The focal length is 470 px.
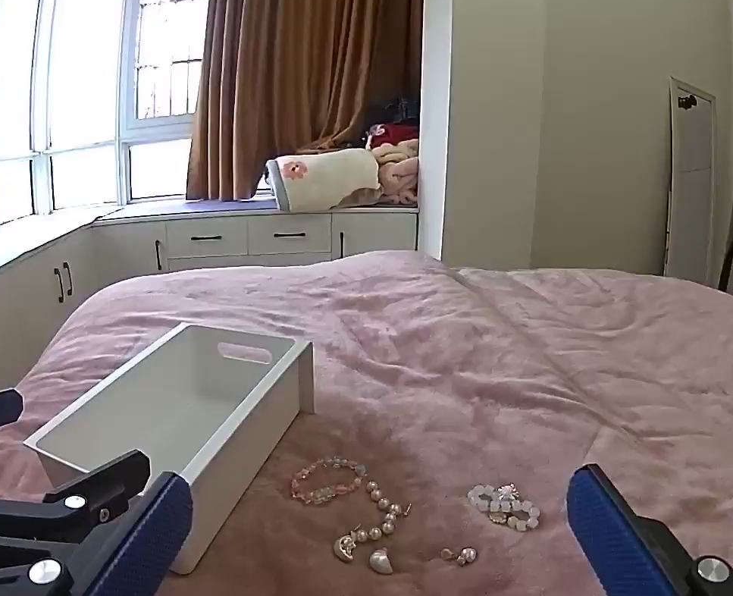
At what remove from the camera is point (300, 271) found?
1.03 m

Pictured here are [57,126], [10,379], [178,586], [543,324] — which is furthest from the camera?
[57,126]

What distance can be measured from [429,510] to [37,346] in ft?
4.74

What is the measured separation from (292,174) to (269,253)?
347 millimetres

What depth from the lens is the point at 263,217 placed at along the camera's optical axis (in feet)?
6.23

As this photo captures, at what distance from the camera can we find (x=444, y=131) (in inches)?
63.49

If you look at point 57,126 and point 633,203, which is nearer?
point 633,203

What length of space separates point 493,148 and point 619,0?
3.629ft

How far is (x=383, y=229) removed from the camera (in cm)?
198.7

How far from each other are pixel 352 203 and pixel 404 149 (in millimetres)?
347

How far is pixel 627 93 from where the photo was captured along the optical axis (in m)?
1.75

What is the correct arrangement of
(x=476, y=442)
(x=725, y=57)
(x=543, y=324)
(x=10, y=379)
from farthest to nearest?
(x=725, y=57) → (x=10, y=379) → (x=543, y=324) → (x=476, y=442)

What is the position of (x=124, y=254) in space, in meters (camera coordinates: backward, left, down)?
(-1.836, 1.053, -0.207)

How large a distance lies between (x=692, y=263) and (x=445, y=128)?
1532 mm

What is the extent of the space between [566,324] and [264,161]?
1846mm

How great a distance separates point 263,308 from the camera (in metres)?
0.87

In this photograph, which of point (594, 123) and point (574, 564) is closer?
point (574, 564)

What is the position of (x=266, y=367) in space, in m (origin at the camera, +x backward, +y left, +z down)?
(-0.569, 0.125, 0.085)

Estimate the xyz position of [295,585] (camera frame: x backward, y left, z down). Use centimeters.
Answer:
(-32.4, 6.0, 23.2)

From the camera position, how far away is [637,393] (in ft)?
1.89

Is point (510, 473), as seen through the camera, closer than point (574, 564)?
No

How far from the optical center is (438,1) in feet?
5.12

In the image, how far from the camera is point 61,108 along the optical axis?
7.013ft
